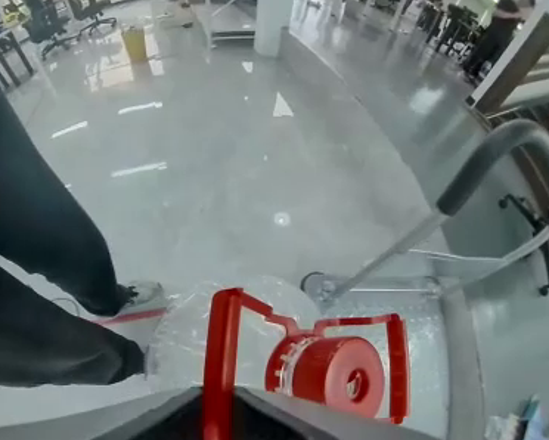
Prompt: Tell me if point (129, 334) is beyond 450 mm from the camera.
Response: Yes

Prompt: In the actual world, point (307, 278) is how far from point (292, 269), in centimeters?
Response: 19.5 cm

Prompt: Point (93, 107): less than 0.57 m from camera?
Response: No

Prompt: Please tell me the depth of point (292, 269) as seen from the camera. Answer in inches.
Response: 36.9 in

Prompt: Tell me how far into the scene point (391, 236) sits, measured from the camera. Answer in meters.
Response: 1.126 m

